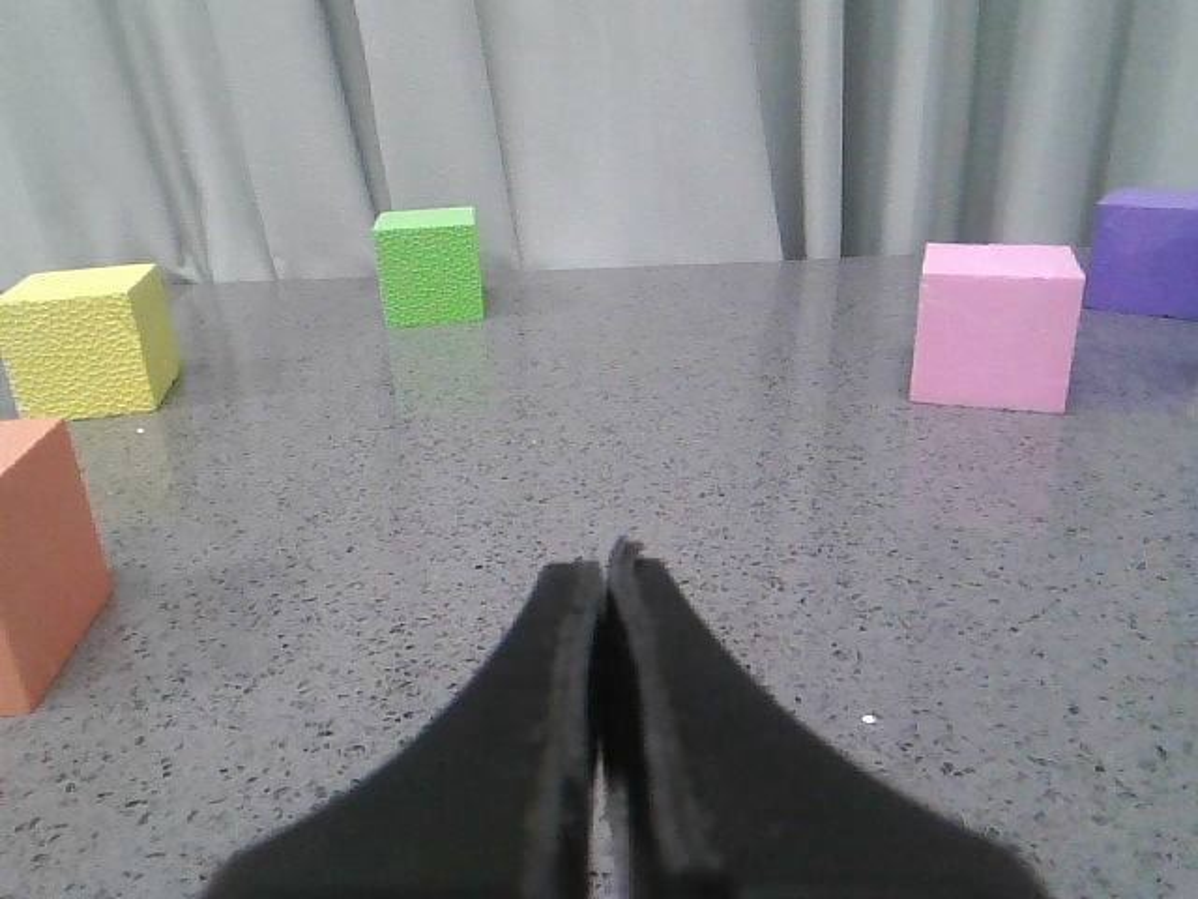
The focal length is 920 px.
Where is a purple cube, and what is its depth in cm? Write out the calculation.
Location: (1142, 272)
Endpoints: (1140, 313), (1149, 187)
Apparent span = √((1149 - 1140)² + (313 - 187)²) = 126 px
Real span ≈ 7.4 cm
Depth = focal length × real span / apparent span = 920 × 7.4 / 126 = 54.0 cm
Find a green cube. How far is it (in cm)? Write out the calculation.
Location: (431, 280)
Endpoints: (378, 271), (477, 262)
Apparent span = √((477 - 378)² + (271 - 262)²) = 99 px
Real span ≈ 5.9 cm
Depth = focal length × real span / apparent span = 920 × 5.9 / 99 = 54.8 cm
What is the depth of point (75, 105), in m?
0.657
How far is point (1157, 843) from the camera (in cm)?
19.1
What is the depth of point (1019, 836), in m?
0.195
